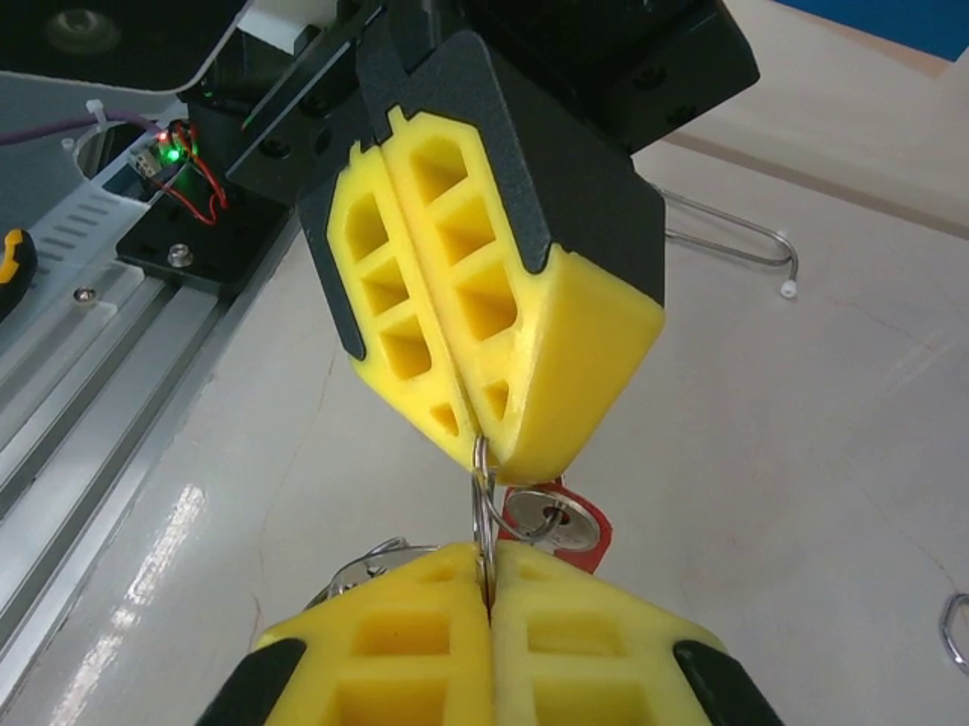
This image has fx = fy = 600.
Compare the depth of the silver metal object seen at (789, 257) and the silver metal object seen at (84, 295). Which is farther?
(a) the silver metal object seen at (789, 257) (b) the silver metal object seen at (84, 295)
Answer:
a
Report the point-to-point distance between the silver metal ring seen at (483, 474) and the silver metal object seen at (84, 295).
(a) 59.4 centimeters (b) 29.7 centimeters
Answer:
b
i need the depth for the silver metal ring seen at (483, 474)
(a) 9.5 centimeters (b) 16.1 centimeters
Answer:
a
